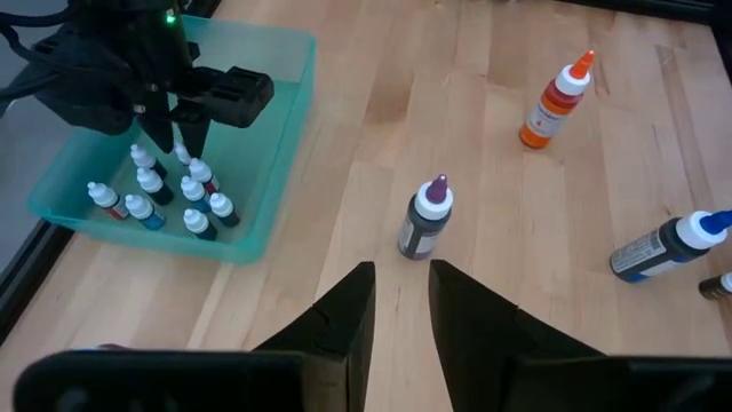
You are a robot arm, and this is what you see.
**Question:** To check whether a tray fits between them, you run a ruler from the purple-capped bottle @ (430, 204) toward the blue-capped bottle @ (679, 242). Which way in the picture does it point, left or right?
**Answer:** Right

**Question:** Turn this picture upside down. Is the small white-capped bottle @ (222, 206) then on the right or left of the blue-capped bottle @ (679, 242)?
**Answer:** Right

**Question:** Where would you grab the small white-capped bottle @ (222, 206), its right or left side, to pull it in toward the middle of the image?
**Answer:** Right

